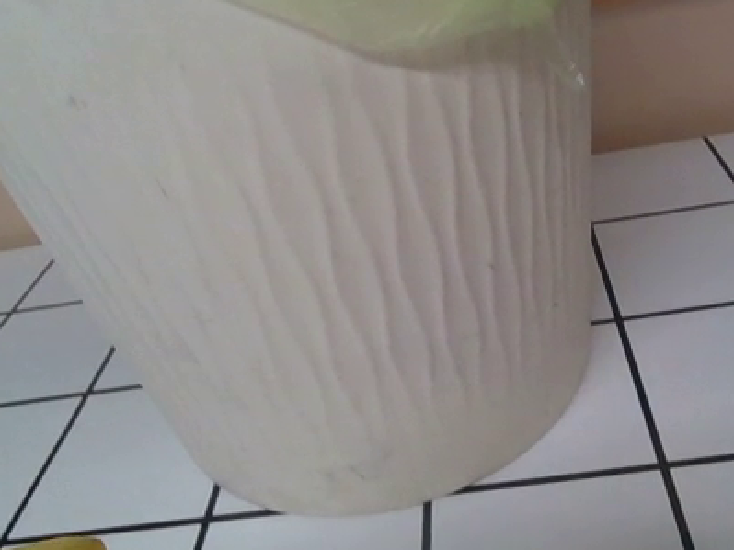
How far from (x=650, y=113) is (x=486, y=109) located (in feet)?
1.239

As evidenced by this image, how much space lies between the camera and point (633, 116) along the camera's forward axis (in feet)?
1.761

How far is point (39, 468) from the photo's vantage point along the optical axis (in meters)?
0.384

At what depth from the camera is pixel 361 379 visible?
10.02 inches

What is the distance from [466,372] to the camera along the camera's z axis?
26.5cm

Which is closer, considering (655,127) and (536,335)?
(536,335)

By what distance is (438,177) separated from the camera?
0.217m

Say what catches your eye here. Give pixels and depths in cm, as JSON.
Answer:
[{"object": "bin", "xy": [326, 262], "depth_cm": 22.5}]

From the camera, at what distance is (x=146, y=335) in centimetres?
25.9

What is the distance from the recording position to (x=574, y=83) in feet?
0.778

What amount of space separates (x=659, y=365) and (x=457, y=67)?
205 millimetres

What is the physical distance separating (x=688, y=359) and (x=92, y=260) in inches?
10.25

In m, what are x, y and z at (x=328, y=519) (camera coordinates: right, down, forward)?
(-0.016, 0.104, 0.308)

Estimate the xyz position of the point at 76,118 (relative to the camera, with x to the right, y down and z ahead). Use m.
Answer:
(-0.076, -0.041, 0.202)

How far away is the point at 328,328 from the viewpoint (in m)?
0.240

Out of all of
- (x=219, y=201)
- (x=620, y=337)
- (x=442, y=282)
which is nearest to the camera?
(x=219, y=201)

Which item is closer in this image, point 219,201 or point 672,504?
point 219,201
